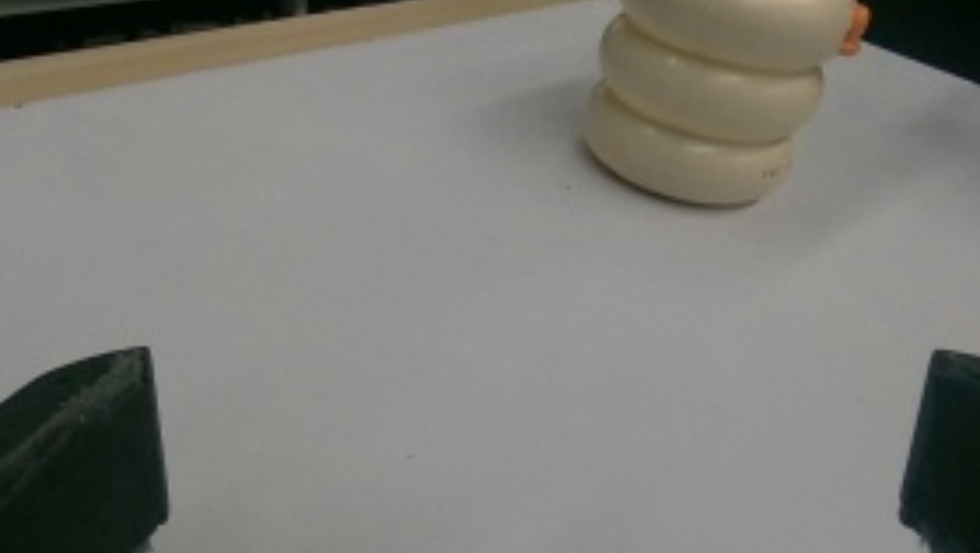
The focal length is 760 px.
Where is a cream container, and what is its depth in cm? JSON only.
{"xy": [719, 40], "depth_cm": 30.5}
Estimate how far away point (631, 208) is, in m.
0.350
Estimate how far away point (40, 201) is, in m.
0.281
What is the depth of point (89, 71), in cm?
41.5
